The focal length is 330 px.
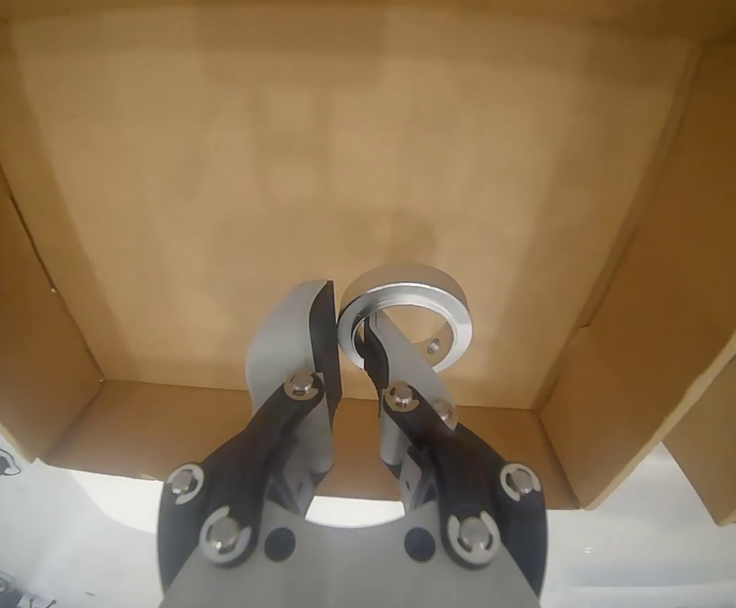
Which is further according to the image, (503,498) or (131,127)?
(131,127)

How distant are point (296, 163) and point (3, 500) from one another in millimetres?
2493

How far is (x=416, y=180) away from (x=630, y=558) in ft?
1.601

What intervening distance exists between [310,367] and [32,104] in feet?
0.573

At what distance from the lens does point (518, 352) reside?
0.195 meters

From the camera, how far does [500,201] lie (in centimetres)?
15.2

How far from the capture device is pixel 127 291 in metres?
0.183

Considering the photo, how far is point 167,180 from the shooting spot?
0.495 feet

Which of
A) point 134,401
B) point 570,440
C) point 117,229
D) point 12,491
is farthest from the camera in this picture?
point 12,491

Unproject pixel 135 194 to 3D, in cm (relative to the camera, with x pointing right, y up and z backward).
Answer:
(-11.3, 5.3, -15.4)

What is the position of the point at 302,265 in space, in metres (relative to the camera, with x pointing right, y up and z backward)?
(-0.034, 0.020, -0.172)

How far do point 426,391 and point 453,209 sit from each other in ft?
0.304

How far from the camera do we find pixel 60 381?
0.598 ft

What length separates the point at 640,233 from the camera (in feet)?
0.488

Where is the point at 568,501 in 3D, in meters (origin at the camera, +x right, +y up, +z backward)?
(0.110, -0.108, -0.175)

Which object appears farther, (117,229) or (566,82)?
(117,229)

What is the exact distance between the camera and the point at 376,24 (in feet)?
0.393

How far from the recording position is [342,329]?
12.1 centimetres

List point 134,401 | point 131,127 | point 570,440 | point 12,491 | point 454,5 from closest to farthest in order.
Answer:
1. point 454,5
2. point 131,127
3. point 570,440
4. point 134,401
5. point 12,491

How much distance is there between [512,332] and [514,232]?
0.192 ft

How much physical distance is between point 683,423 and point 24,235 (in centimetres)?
41.8

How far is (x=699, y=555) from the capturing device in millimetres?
348
